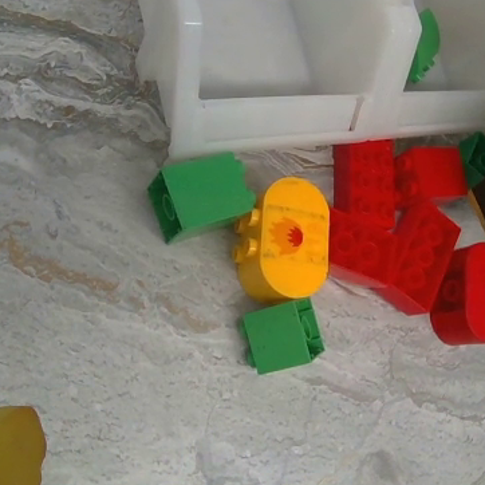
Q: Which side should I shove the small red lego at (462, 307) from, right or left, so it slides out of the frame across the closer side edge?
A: left
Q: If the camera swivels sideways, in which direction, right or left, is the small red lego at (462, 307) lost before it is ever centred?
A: left
